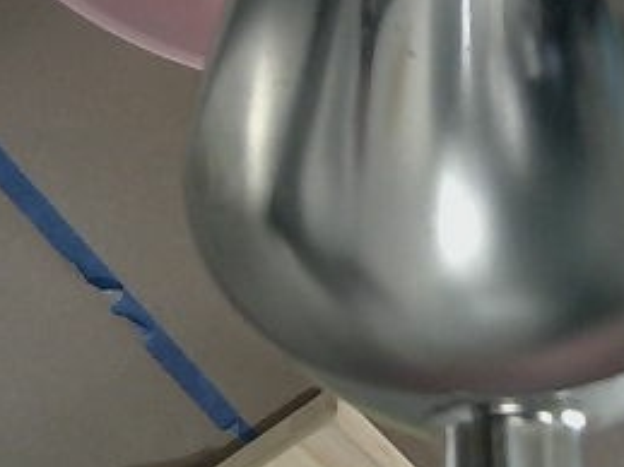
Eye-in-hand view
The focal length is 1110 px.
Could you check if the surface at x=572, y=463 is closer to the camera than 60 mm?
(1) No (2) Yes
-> 1
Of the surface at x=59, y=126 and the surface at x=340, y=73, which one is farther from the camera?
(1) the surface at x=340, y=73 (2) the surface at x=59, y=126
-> 2
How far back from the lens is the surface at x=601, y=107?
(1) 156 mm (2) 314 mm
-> 1
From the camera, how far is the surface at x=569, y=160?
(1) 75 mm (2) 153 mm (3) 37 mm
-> 2
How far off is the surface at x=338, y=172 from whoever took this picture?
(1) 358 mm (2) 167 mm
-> 2
